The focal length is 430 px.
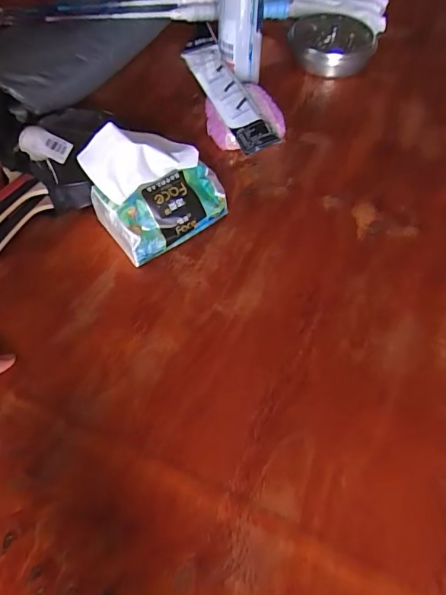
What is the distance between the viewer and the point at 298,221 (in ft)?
1.806

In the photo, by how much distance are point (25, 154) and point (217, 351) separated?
0.331 meters

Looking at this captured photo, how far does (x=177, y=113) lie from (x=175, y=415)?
0.480 metres

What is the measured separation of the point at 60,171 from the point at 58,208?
0.044m

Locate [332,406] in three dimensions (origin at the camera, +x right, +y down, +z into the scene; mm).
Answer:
(106, 105, 416)

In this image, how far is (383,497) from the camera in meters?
0.373

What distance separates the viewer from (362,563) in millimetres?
347

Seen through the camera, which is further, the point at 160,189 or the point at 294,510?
the point at 160,189

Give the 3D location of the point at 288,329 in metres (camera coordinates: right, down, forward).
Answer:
(0.070, 0.034, 0.463)

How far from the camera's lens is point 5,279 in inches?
19.29

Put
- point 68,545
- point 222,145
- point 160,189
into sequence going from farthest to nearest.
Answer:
point 222,145, point 160,189, point 68,545

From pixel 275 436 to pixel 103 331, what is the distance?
20.8 cm

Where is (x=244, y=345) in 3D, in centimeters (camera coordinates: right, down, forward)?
(2.3, 5.0, 45.1)

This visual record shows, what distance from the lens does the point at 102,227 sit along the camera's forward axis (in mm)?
533

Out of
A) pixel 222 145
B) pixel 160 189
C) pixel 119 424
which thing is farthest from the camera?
pixel 222 145

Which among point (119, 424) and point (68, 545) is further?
point (119, 424)

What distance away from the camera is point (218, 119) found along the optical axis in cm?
60.1

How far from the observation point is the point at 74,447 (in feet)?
1.302

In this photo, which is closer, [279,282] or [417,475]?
[417,475]

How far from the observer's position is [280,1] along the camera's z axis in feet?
2.568

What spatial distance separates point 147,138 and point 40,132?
0.462 ft

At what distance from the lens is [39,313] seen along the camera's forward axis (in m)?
0.467

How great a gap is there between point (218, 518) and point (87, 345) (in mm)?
212
